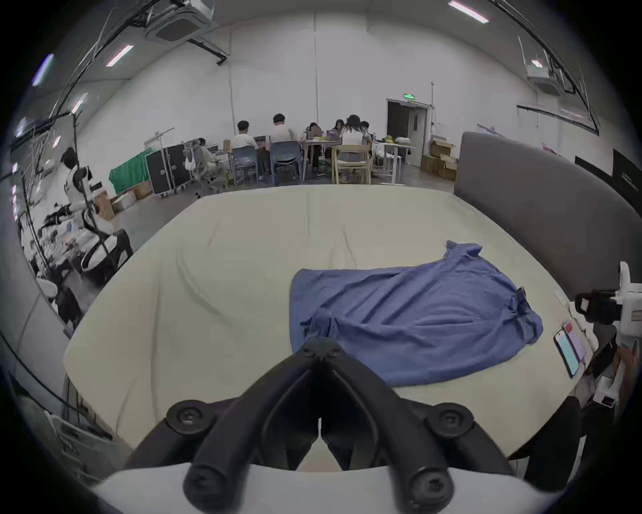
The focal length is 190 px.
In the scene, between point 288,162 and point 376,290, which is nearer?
point 376,290

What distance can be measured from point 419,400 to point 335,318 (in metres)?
0.218

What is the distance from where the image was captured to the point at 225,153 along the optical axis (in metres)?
3.227

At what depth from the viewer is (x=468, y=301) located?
391 mm

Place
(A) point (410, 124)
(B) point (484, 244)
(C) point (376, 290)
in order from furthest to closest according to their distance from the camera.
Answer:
1. (A) point (410, 124)
2. (B) point (484, 244)
3. (C) point (376, 290)

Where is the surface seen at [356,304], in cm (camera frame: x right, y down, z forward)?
(7.9, 10.4, 41.4)

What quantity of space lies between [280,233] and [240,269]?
0.738 feet

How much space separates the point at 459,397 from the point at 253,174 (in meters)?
4.706

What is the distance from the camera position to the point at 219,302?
43.5 centimetres

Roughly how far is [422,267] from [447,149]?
20.692 ft

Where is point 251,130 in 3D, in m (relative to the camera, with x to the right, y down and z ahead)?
(-2.138, -3.921, 4.732)

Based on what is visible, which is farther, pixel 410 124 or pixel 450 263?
pixel 410 124

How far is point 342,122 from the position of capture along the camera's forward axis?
3603 mm

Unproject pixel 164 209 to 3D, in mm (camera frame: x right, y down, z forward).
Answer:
(-3246, -997, 2968)

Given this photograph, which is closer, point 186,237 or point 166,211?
point 186,237

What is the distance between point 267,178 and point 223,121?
10.842 feet

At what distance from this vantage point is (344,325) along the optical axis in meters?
0.333

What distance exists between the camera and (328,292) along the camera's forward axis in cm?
44.6

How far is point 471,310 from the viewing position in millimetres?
368

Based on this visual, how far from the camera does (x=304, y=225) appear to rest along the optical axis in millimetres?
748

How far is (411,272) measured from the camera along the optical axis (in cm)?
49.3

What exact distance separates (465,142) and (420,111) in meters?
5.888

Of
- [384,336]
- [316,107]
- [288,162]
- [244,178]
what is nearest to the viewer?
[384,336]
